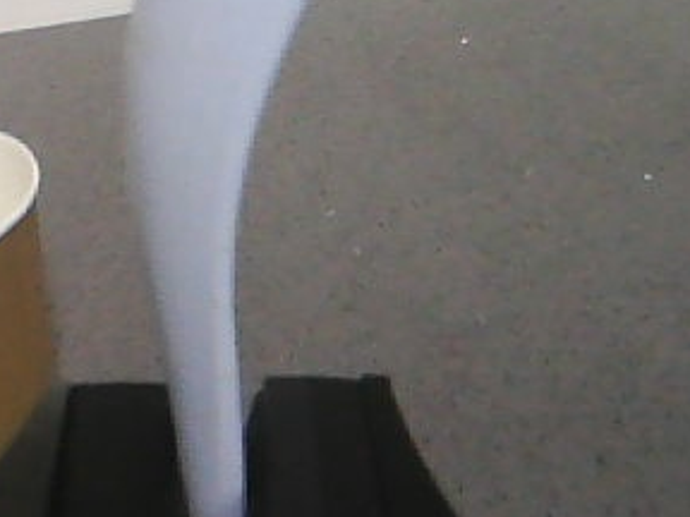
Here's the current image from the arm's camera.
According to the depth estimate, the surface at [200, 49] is 0.10 m from the camera.
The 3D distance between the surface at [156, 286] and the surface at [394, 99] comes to 0.61 m.
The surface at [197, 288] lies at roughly 0.10 m from the camera.
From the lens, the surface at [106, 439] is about 0.11 m away.
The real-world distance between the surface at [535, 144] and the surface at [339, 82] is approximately 0.13 m.
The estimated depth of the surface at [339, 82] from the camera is 0.72 m.
